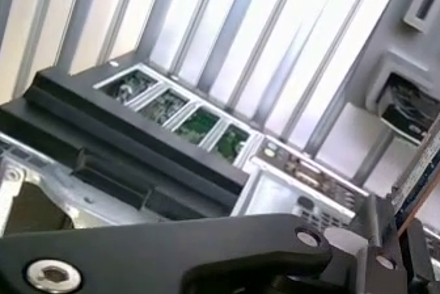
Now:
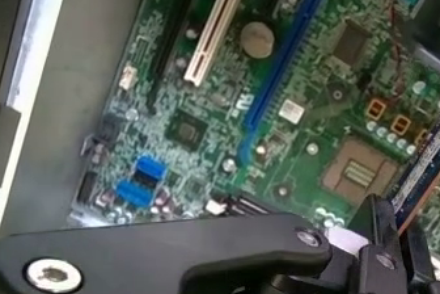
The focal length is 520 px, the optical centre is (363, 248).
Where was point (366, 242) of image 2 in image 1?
on the gripper
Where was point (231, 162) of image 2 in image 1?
out of view
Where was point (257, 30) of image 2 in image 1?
hidden
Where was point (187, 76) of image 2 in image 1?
hidden
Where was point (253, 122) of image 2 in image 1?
hidden
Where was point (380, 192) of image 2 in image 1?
out of view
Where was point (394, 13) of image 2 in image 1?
hidden
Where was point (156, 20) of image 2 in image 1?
hidden
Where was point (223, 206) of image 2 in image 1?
out of view
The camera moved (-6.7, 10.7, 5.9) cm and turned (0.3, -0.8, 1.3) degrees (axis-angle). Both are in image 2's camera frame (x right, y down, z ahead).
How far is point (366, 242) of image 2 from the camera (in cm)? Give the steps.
In image 1: it moves with the camera, so can't triangulate
Depth ≈ 13.2 cm
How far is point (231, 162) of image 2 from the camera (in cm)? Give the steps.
In image 1: out of view, so can't triangulate
Depth ≈ 34.0 cm
